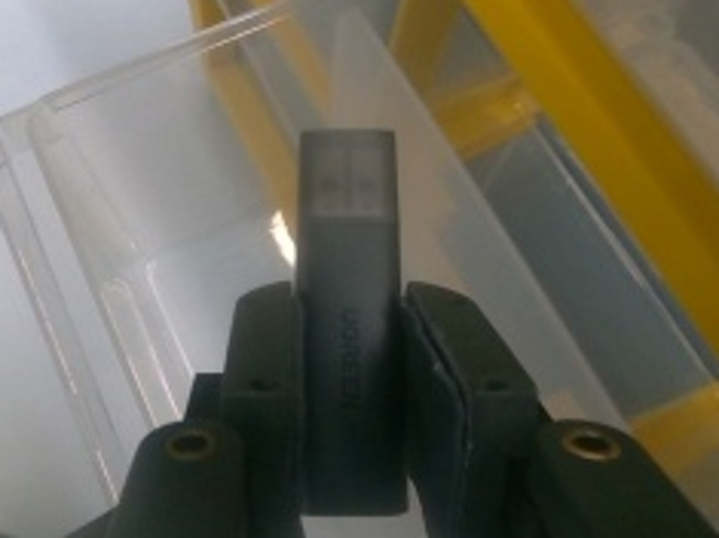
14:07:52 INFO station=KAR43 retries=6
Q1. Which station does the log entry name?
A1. KAR43

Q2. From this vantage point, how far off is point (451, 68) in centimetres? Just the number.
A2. 19.4

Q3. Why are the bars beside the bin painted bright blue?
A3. The bars aren't blue; they are yellow.

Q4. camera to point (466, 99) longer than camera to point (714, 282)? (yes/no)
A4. yes

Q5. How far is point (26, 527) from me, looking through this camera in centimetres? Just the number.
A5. 26.5

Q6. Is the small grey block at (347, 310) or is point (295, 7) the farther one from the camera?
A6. point (295, 7)

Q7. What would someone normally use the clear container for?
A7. It is normally used for storing or sorting items while keeping them visible.

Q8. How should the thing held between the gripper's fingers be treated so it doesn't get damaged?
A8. Grip it gently by its sides and keep it dry, without squeezing or bending the connector end.

